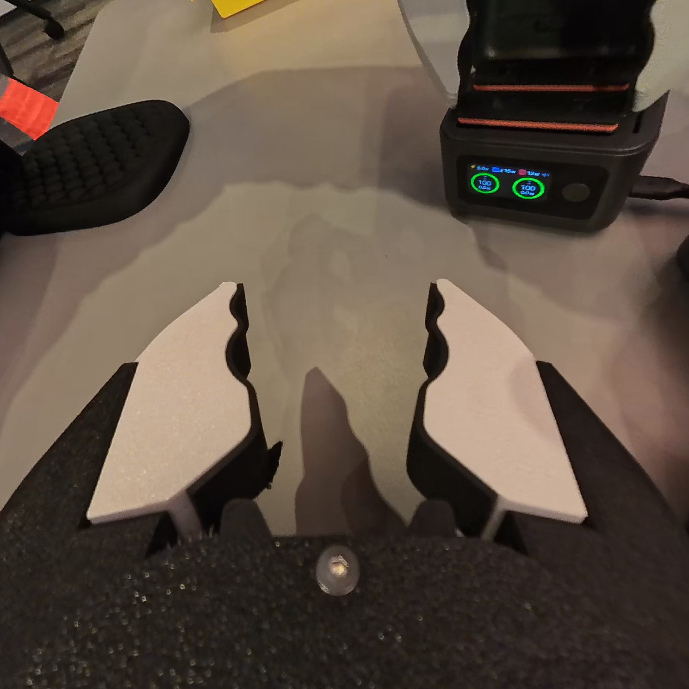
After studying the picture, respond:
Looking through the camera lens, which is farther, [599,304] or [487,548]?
[599,304]

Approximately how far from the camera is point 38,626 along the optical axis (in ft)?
0.17

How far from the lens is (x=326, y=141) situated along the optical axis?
24.2 cm

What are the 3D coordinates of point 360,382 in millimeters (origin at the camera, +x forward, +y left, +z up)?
(173, -7, -16)

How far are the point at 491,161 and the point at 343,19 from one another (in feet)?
0.84

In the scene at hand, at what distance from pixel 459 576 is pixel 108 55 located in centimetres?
60.8

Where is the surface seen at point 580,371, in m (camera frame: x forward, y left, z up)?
(0.149, -0.092, -0.009)

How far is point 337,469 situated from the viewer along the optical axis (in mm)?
163

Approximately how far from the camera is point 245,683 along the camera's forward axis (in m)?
0.04

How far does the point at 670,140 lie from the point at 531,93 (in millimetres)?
86

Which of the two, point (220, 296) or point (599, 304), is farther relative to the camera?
point (599, 304)

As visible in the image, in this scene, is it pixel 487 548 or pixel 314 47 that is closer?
pixel 487 548

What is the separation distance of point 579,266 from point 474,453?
133mm

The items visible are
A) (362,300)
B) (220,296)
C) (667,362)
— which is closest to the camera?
(220,296)

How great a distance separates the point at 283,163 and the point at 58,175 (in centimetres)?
20.3

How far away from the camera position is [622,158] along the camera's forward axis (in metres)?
0.12

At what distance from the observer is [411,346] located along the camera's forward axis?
0.566 feet

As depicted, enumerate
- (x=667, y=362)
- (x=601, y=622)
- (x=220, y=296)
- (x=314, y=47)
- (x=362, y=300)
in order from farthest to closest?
(x=314, y=47) → (x=362, y=300) → (x=667, y=362) → (x=220, y=296) → (x=601, y=622)

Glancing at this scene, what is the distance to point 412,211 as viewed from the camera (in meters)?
0.20

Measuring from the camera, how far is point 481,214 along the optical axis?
0.18 metres

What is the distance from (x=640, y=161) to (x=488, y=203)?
57 millimetres

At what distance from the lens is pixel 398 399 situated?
0.17 m

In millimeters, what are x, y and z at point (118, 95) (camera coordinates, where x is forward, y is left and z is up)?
(362, 239, 263)
